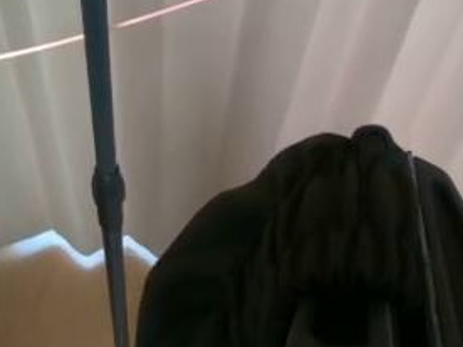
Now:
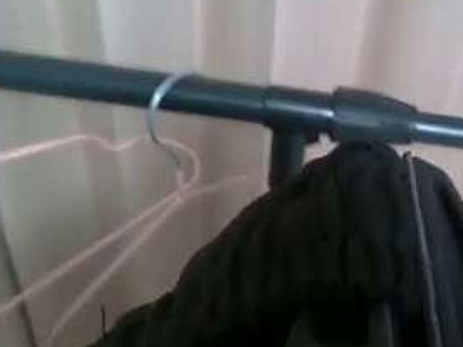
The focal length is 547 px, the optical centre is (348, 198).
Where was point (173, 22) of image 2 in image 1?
out of view
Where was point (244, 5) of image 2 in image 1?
out of view
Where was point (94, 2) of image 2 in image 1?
out of view
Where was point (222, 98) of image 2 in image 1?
out of view
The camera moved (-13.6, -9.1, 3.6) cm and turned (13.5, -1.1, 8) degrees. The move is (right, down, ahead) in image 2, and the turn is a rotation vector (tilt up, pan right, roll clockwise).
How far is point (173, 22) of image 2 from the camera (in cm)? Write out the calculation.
Same point in image 1: out of view, so can't triangulate
Estimated depth ~ 68.7 cm
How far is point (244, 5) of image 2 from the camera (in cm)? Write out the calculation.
Same point in image 1: out of view, so can't triangulate
Estimated depth ~ 66.7 cm
